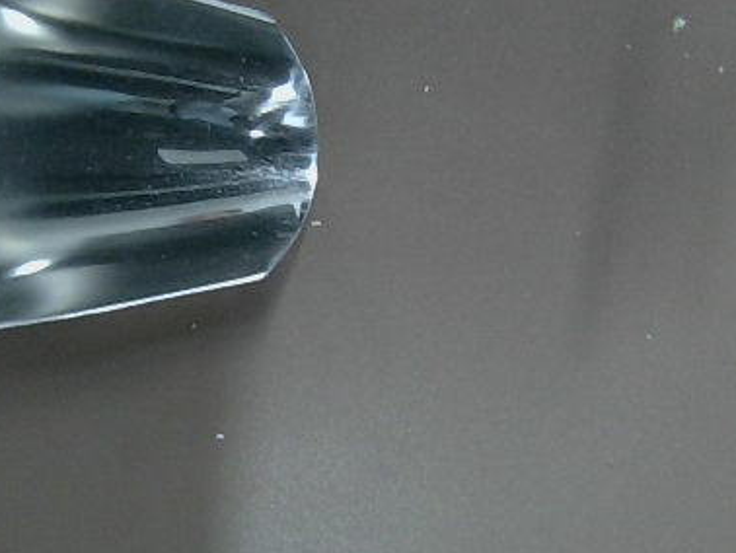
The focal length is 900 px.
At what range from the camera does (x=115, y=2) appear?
0.769ft

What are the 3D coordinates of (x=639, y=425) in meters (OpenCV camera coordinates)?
(0.081, 0.045, 0.272)

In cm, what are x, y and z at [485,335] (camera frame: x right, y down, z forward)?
(3.5, 1.8, 26.8)

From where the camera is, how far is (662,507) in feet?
0.903

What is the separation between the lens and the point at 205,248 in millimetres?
250

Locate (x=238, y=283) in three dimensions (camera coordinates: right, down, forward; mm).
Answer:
(-37, 2, 255)

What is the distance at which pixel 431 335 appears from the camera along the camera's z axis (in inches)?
10.56

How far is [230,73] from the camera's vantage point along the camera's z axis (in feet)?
0.817

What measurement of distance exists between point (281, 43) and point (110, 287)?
82mm

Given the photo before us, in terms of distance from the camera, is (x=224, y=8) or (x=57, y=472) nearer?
(x=224, y=8)

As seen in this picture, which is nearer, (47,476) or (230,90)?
(230,90)

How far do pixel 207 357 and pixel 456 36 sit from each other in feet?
0.385

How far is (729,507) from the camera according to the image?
276 millimetres

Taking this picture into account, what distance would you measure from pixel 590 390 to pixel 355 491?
77 millimetres

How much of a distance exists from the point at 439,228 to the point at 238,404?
0.080 meters

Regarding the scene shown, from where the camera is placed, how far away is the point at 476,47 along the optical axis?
0.259 m

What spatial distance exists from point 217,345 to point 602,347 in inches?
4.51

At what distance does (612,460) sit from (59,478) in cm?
17.0

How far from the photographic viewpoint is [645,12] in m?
0.258

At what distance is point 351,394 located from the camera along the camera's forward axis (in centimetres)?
27.0

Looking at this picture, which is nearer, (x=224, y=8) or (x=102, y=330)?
(x=224, y=8)
